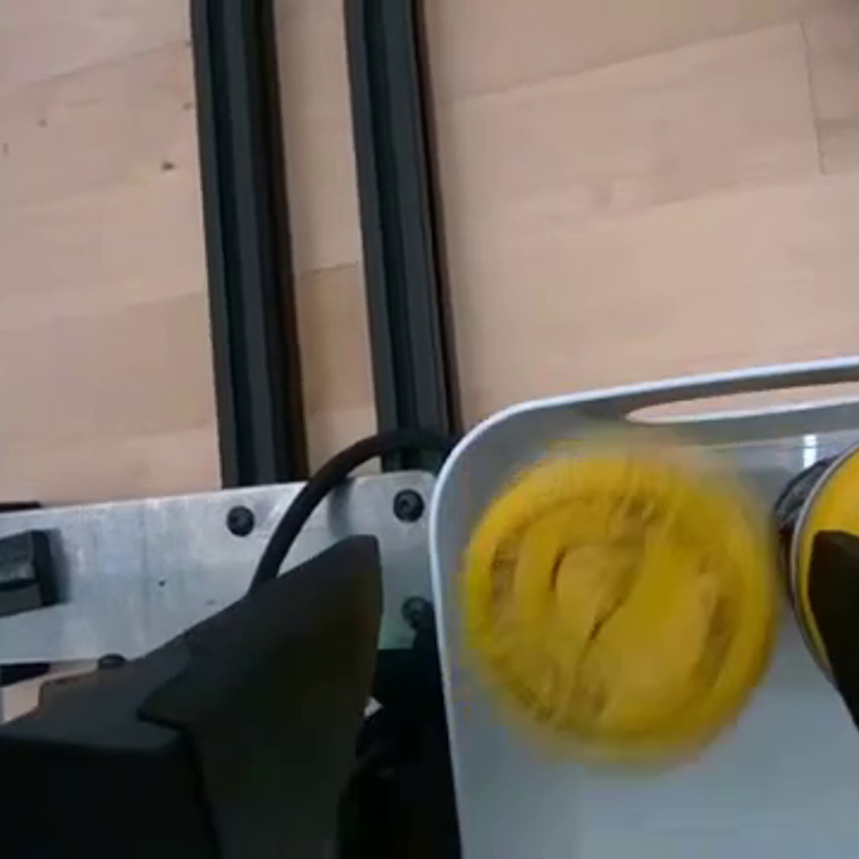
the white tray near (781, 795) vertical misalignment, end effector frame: 0.107 m down
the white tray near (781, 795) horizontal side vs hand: Right
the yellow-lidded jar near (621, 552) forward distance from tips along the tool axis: 0.008 m
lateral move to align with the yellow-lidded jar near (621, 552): 0.006 m to the right
